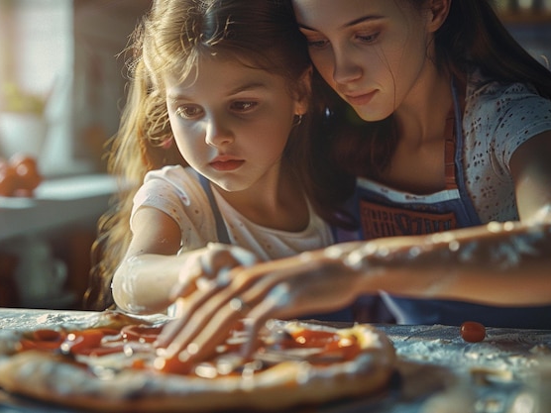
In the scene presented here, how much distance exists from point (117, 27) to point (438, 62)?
155 centimetres

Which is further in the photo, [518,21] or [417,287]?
[518,21]

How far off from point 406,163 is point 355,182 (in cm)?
9

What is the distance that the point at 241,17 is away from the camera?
943 millimetres

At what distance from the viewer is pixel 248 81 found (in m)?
0.92

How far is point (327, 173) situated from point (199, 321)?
0.54 metres

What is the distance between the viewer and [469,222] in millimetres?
1035

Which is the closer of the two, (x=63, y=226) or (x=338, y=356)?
(x=338, y=356)

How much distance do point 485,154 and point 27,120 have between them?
66.9 inches

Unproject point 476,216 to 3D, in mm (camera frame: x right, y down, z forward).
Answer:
(271, 13, 1028)

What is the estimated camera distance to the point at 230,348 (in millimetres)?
702

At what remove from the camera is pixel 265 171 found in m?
1.03

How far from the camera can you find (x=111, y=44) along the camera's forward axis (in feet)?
7.97

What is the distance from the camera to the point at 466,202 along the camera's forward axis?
3.36 ft

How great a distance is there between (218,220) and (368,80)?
0.31 metres

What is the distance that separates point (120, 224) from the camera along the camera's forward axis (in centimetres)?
113

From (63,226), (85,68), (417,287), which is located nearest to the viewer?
(417,287)

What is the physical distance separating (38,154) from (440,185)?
1.62 m

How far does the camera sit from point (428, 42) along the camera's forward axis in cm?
99

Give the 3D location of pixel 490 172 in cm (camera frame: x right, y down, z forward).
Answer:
(28, -4, 98)

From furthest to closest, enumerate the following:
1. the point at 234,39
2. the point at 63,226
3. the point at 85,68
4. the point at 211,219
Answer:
the point at 85,68
the point at 63,226
the point at 211,219
the point at 234,39

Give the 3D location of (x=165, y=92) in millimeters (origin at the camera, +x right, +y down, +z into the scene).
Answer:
(-137, -143, 949)
